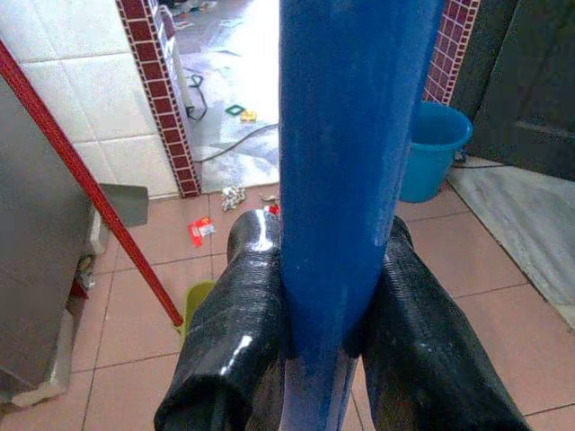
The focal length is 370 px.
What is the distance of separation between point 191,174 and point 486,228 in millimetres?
942

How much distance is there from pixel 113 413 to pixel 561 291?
1134 mm

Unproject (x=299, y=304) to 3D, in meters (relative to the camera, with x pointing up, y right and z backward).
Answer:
(-0.016, 0.002, -0.066)

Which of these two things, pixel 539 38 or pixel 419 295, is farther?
pixel 539 38

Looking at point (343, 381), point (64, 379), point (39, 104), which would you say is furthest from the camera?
point (64, 379)

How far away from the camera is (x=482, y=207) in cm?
117.4

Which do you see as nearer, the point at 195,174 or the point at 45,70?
the point at 45,70

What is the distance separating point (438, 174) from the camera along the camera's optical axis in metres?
1.115

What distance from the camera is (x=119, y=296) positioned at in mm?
984

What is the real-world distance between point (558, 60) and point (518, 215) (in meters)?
0.458

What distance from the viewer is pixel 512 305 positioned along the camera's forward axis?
0.933m

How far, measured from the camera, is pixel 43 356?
31.01 inches

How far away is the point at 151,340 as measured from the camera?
0.899 m

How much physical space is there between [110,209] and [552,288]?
106.9cm

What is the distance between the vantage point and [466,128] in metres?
1.090

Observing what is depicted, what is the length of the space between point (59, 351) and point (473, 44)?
1.378 metres

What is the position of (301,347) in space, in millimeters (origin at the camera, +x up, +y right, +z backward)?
(-26, 2, -74)

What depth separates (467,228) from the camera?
1.116 metres

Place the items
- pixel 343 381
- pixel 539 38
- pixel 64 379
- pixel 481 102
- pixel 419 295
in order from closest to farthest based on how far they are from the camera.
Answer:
pixel 419 295, pixel 343 381, pixel 64 379, pixel 539 38, pixel 481 102

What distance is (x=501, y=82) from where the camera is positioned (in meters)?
1.144

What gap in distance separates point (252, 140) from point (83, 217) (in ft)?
2.256

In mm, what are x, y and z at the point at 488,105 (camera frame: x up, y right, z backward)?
(370, 662, -1208)
